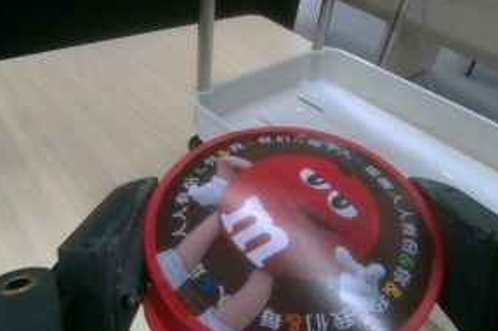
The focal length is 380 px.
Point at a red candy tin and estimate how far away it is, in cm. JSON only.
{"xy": [295, 248], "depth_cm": 7.9}
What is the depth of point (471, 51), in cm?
161.7
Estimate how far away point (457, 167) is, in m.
0.347
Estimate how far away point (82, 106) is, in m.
0.417
